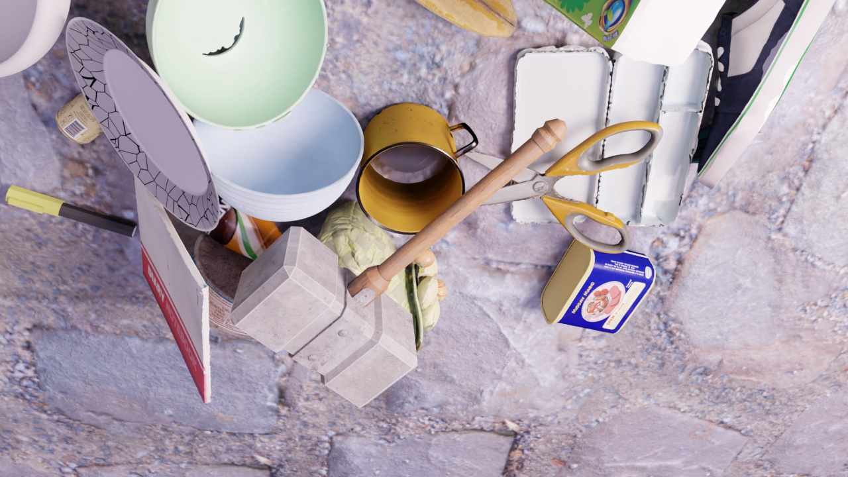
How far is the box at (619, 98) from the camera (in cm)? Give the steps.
Edge pixels: (513, 121), (701, 121)
Physical size across the line of sight ≈ 19.5 cm
Size in pixels = 701 - 513 = 188 px
Focal length ≈ 610 px
Depth = focal length · physical size / size in pixels = 610 · 19.5 / 188 = 63.3 cm
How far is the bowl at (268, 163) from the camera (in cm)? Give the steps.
Edge pixels: (212, 179), (363, 139)
Physical size across the line of sight ≈ 14.5 cm
Size in pixels = √((363 - 212)² + (179 - 139)²) = 156 px
Depth = focal length · physical size / size in pixels = 610 · 14.5 / 156 = 56.7 cm
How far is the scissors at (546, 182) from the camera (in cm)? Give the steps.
Edge pixels: (474, 160), (660, 125)
Physical size across the line of sight ≈ 20.1 cm
Size in pixels = √((660 - 474)² + (160 - 125)²) = 189 px
Depth = focal length · physical size / size in pixels = 610 · 20.1 / 189 = 64.9 cm
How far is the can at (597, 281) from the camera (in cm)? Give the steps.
Edge pixels: (549, 278), (644, 297)
Physical size across the line of sight ≈ 11.8 cm
Size in pixels = √((644 - 549)² + (297 - 278)²) = 97 px
Depth = focal length · physical size / size in pixels = 610 · 11.8 / 97 = 74.2 cm
